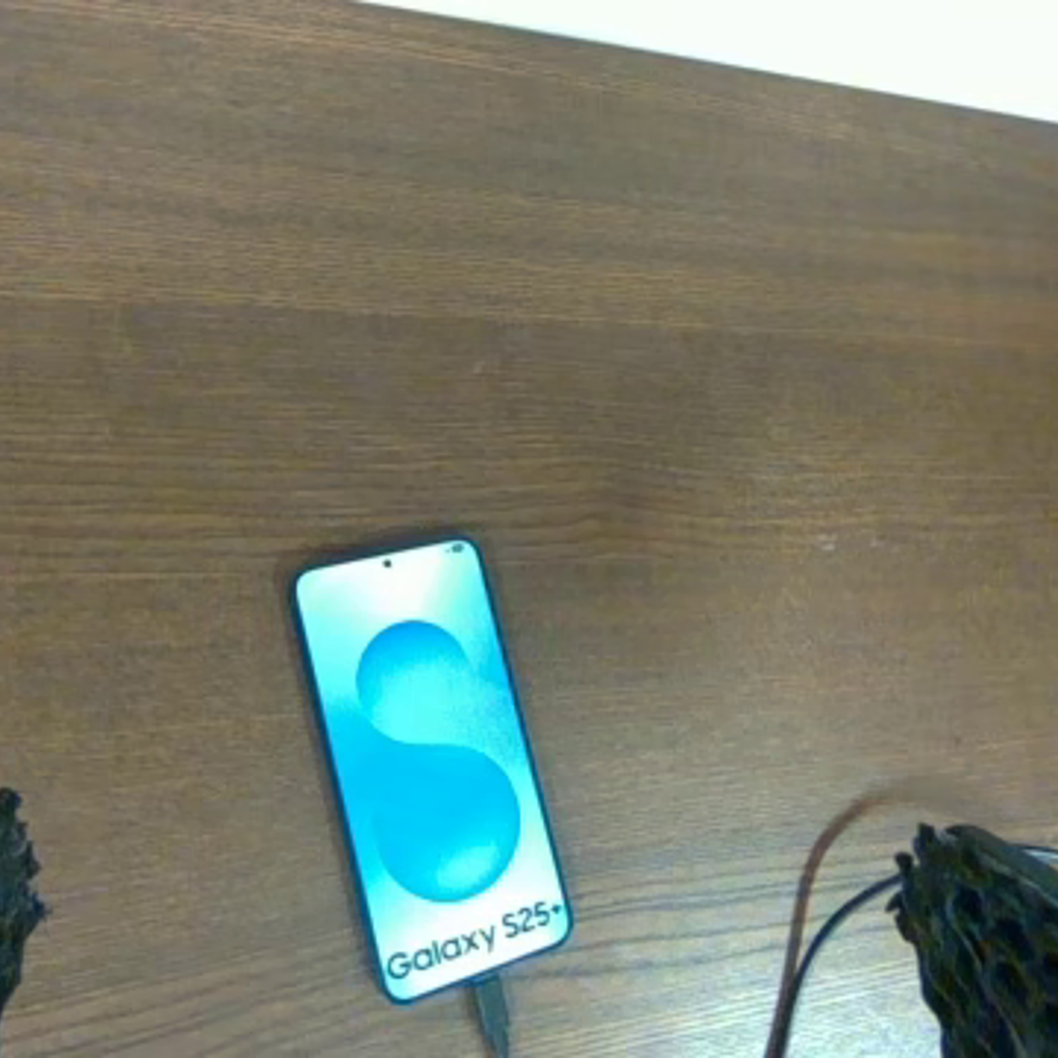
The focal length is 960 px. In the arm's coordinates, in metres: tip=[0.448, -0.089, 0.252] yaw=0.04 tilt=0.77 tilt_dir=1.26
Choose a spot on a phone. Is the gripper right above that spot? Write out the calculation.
Phone: at (409, 671)
Where the gripper would land: (241, 804)
Error right in the image ≈ 0.056 m
Error up in the image ≈ 0.048 m
Image right, in the arm's axes = (cos(yaw), sin(yaw)) = (cos(0.04), sin(0.04)) = (0.999, 0.040)
Image up, in the arm's axes = (-sin(yaw), cos(yaw)) = (-0.040, 0.999)
Move = error right × image right + error up × image up = 0.056 × (0.999, 0.040) + 0.048 × (-0.040, 0.999) = (0.054, 0.050) m
Target = tip + move = (0.448, -0.089) + (0.054, 0.050) = (0.502, -0.039) m
Distance to move = √(0.054² + 0.050²) = 0.074 m
Lined up (within 0.02 m)? 0.074 ≥ 0.02, so no
